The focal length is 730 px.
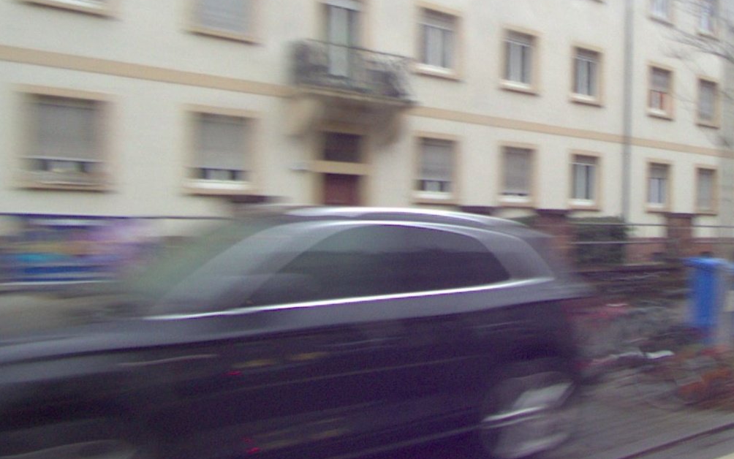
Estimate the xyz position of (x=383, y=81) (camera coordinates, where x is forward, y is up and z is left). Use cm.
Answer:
(1642, 319, -40)

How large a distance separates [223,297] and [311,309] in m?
0.47

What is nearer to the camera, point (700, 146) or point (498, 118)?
point (498, 118)

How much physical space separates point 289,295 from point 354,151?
13470 mm

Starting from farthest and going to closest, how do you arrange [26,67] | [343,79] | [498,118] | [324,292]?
[498,118]
[343,79]
[26,67]
[324,292]

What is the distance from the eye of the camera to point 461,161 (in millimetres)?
18068

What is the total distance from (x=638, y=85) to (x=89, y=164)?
51.8 feet

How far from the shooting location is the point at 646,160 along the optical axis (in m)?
21.9

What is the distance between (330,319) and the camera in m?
3.94

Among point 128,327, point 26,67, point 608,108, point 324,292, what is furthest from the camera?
point 608,108

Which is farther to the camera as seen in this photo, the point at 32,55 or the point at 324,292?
the point at 32,55

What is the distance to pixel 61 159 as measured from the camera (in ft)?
44.8

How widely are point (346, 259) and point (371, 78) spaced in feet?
40.7

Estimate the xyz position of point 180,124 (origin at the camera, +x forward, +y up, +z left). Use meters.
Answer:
(14.54, 1.93, 3.47)

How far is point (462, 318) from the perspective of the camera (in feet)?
14.1

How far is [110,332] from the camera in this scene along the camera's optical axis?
339cm

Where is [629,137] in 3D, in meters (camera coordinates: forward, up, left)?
(21.27, 2.72, -8.00)

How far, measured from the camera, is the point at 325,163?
52.8 feet

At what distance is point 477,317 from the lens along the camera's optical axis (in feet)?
14.5

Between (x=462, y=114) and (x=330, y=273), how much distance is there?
568 inches

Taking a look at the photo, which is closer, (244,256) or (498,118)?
(244,256)

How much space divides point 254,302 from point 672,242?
39.1ft

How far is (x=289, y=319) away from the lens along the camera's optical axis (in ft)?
12.6
